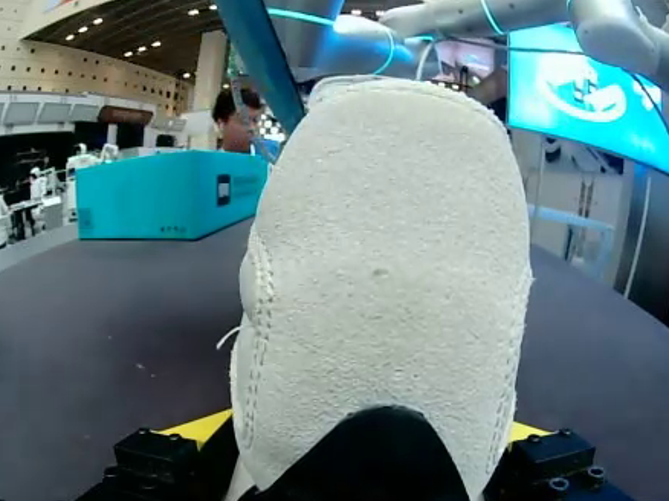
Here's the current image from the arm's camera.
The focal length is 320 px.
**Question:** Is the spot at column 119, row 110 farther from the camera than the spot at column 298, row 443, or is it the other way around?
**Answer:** The spot at column 119, row 110.

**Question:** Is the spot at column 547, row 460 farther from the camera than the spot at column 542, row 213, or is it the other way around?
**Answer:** The spot at column 542, row 213.

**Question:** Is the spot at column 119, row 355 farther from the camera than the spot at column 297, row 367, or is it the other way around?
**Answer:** The spot at column 119, row 355.

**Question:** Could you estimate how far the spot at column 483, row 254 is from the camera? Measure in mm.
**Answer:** 66 mm.

